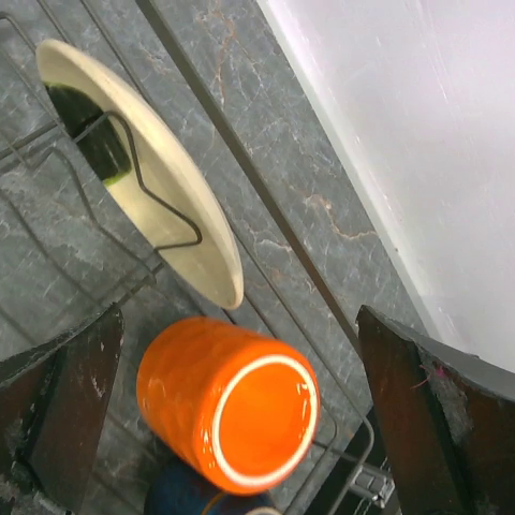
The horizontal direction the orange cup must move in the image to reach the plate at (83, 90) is left.
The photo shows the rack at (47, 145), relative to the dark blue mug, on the left.
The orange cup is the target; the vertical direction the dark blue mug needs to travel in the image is up.
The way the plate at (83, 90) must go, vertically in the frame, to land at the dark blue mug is down.
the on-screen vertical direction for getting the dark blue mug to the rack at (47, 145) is up
